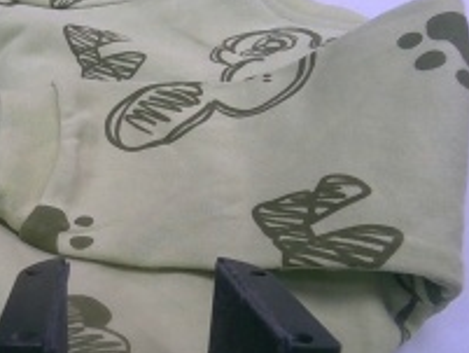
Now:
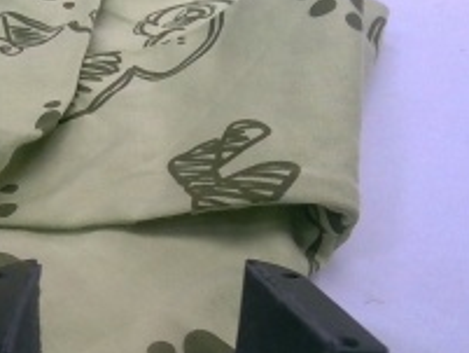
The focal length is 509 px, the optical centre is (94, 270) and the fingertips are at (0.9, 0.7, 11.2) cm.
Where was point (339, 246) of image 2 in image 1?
[432, 316]
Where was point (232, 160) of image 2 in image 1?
[326, 217]
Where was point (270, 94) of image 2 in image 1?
[369, 150]
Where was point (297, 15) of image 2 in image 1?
[401, 66]
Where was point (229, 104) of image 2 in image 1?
[322, 154]
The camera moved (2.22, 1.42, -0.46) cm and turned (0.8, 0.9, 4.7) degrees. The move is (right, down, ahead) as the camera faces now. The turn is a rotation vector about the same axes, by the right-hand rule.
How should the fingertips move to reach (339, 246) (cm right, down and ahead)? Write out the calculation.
Match in image 1: (432, 316)
Lens distortion: small
Without the rotation = (432, 316) rotated by (-0.8, -0.9, -4.7) degrees = (424, 295)
Parallax in x = 424 - 339 = 85 px
Pixels from centre = 424 - 94 = 330 px
Depth = (focal length * move right - pixels from centre * move ahead) / parallax = (509 * 2.22 - 330 * (-0.46)) / 85 = (1129.98 - (-151.8)) / 85 = 1281.78 / 85 = 15.1 cm
Right of the camera = (x - centre x) * depth / focal length = (339 - 94) * 15.1 / 509 = 7.3 cm
Down from the camera = (y - centre y) * depth / focal length = (246 - 270) * 15.1 / 509 = -0.7 cm
From the fingertips = (right, down, depth) - fingertips = (7.3, -0.7, 15.1) - (0.9, 0.7, 11.2) = (6.4, -1.4, 3.9) cm
Between the fingers? no
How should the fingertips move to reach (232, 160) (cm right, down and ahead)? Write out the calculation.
Match in image 1: (326, 217)
Lens distortion: small
Without the rotation = (326, 217) rotated by (-0.8, -0.9, -4.7) degrees = (311, 206)
Parallax in x = 311 - 232 = 79 px
Pixels from centre = 311 - 94 = 217 px
Depth = (focal length * move right - pixels from centre * move ahead) / parallax = (509 * 2.22 - 217 * (-0.46)) / 79 = (1129.98 - (-99.82)) / 79 = 1229.8 / 79 = 15.6 cm
Right of the camera = (x - centre x) * depth / focal length = (232 - 94) * 15.6 / 509 = 4.2 cm
Down from the camera = (y - centre y) * depth / focal length = (160 - 270) * 15.6 / 509 = -3.4 cm
From the fingertips = (right, down, depth) - fingertips = (4.2, -3.4, 15.6) - (0.9, 0.7, 11.2) = (3.3, -4.1, 4.4) cm
Between the fingers? no
